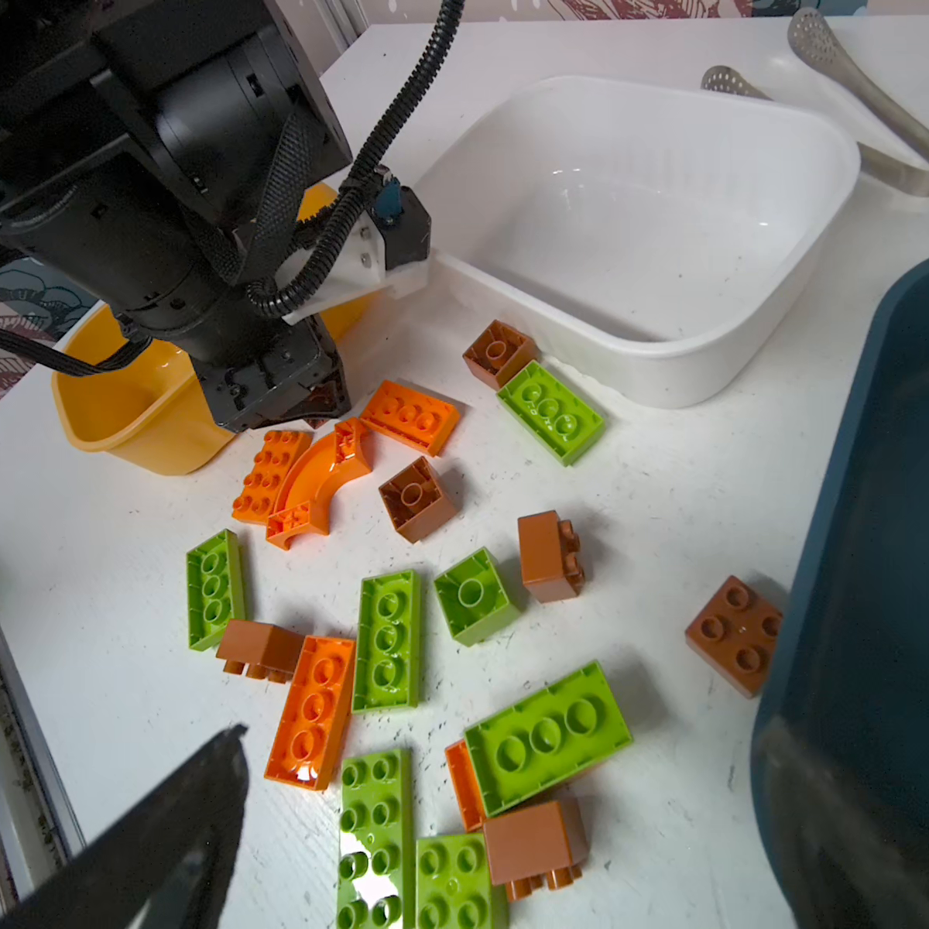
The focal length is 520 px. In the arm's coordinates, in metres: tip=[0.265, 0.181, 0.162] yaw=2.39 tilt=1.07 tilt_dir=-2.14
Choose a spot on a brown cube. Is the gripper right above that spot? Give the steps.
Brown cube: at (735, 630)
Spot straight below the gripper: (622, 785)
Gap right in the image ≈ 0.054 m
Gap up in the image ≈ 0.048 m
Image right, in the arm's axes = (cos(yaw), sin(yaw)) = (cos(2.39), sin(2.39)) = (-0.731, 0.683)
Image up, in the arm's axes = (-sin(yaw), cos(yaw)) = (-0.683, -0.731)
Move = gap right × image right + gap up × image up = 0.054 × (-0.731, 0.683) + 0.048 × (-0.683, -0.731) = (-0.072, 0.002) m
Target = tip + move = (0.265, 0.181) + (-0.072, 0.002) = (0.193, 0.183) m
Length of the move = √((-0.072)² + 0.002²) = 0.072 m
Lined up (within 0.02 m)? 0.072 ≥ 0.02, so no
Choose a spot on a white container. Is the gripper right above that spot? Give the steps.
White container: at (631, 210)
Spot straight below the gripper: (622, 785)
Gap right in the image ≈ 0.049 m
Gap up in the image ≈ 0.321 m
Image right, in the arm's axes = (cos(yaw), sin(yaw)) = (cos(2.39), sin(2.39)) = (-0.731, 0.683)
Image up, in the arm's axes = (-sin(yaw), cos(yaw)) = (-0.683, -0.731)
Move = gap right × image right + gap up × image up = 0.049 × (-0.731, 0.683) + 0.321 × (-0.683, -0.731) = (-0.255, -0.201) m
Target = tip + move = (0.265, 0.181) + (-0.255, -0.201) = (0.010, -0.020) m
Length of the move = √((-0.255)² + (-0.201)²) = 0.325 m
Lined up (within 0.02 m)? 0.325 ≥ 0.02, so no
